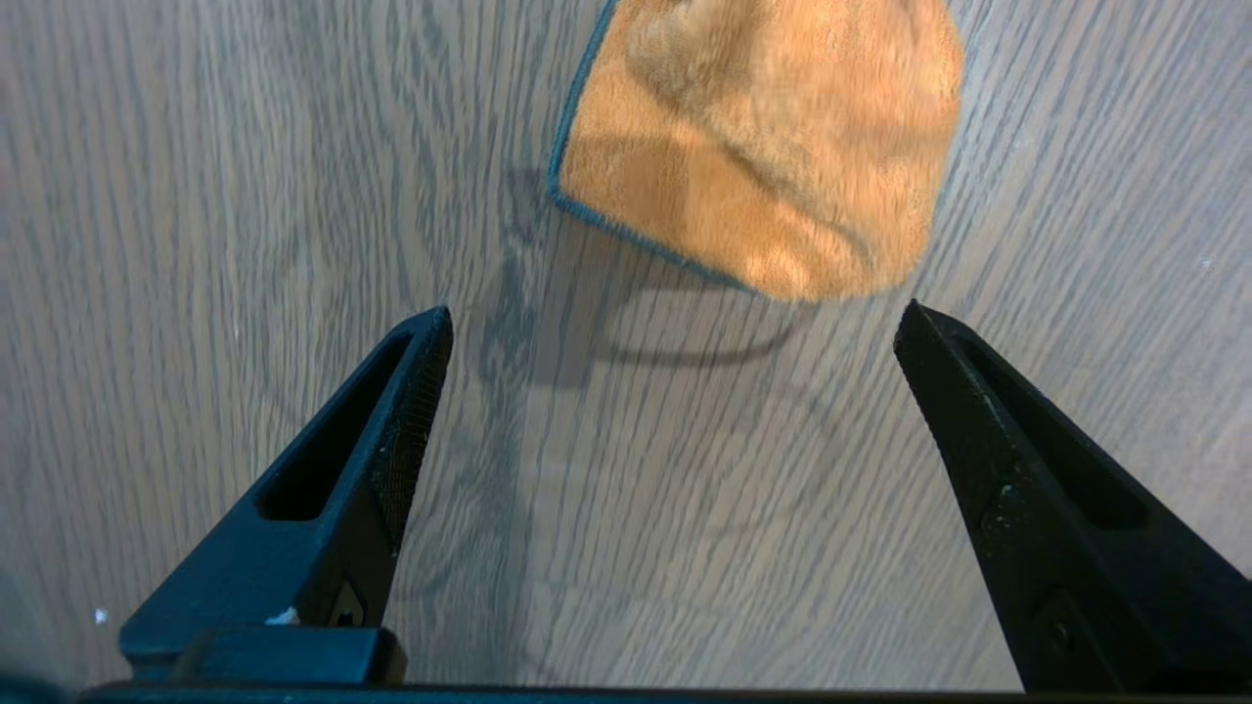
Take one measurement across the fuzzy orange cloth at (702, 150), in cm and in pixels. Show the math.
Physical size ≈ 13.0 cm
Endpoints: (557, 150), (947, 150)
Size in pixels = 947 − 557 = 390 px
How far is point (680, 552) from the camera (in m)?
0.31
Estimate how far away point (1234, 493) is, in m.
0.28
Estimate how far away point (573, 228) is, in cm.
24.2
